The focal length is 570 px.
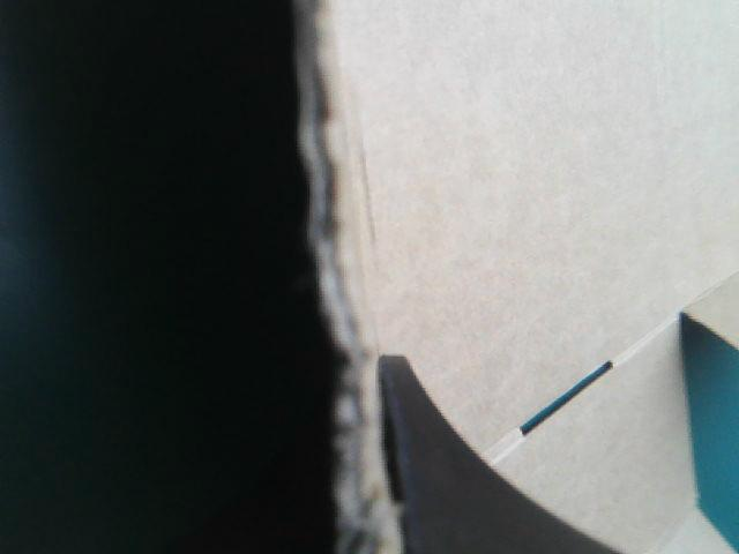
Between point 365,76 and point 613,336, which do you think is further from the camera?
point 613,336

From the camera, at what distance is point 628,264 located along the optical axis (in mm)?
240

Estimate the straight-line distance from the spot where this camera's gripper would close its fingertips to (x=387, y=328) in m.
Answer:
0.050

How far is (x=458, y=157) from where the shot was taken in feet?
0.592

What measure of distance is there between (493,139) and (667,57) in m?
0.111

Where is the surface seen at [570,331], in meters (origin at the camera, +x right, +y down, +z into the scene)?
(0.079, 0.032, 0.221)

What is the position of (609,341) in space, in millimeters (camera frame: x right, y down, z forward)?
(100, 38, 236)

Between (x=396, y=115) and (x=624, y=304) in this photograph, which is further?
(x=624, y=304)

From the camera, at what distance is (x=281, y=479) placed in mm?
74

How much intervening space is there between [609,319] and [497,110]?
0.342 ft

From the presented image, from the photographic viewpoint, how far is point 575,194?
8.49 inches

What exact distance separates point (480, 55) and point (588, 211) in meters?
0.079

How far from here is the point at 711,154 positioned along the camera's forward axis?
27.2cm

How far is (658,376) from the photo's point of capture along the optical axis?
0.854 ft

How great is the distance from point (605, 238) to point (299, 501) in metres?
0.194

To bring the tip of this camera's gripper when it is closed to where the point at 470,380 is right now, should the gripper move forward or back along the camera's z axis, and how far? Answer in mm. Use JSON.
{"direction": "forward", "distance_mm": 71}

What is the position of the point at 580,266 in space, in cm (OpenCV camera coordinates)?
(8.3, 0.7, 22.1)

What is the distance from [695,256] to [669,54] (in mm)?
94

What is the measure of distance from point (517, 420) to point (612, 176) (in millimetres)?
103

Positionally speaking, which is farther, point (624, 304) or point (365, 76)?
point (624, 304)

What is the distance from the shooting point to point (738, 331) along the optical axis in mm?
297

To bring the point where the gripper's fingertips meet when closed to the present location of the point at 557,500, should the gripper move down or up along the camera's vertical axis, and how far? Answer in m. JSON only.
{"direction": "down", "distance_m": 0.066}

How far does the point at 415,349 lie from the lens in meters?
0.176

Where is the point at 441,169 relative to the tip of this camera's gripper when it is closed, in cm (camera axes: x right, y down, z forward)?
(2.2, -5.6, 5.6)

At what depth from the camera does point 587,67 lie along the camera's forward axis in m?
0.213
